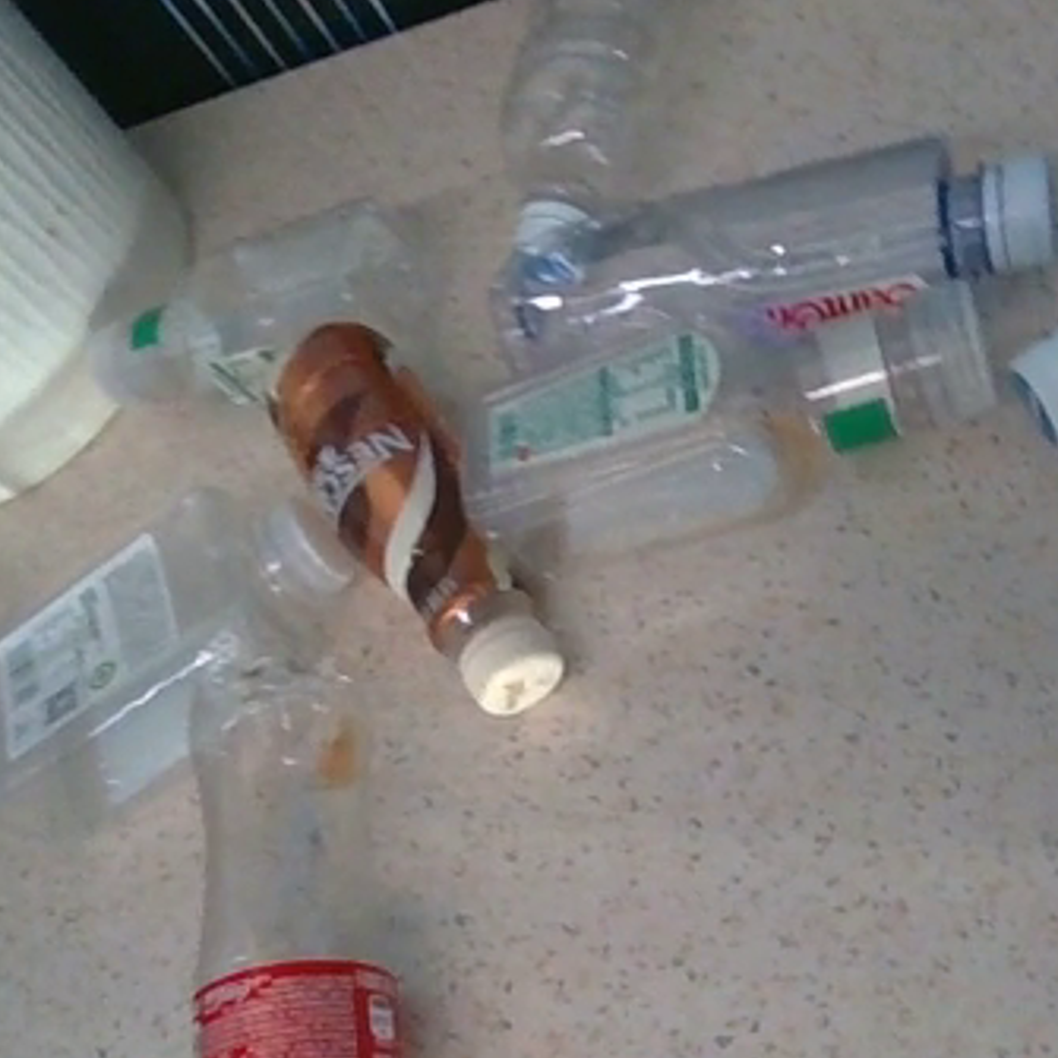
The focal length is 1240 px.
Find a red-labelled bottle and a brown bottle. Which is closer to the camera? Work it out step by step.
Red-labelled bottle: pixel (298, 993), depth ≈ 35.3 cm
Brown bottle: pixel (355, 415), depth ≈ 43.4 cm
Comparison: 35.3 < 43.4
Closer to the camera: red-labelled bottle
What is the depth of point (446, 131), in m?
0.573
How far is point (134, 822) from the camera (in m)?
0.493
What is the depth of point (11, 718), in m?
0.472
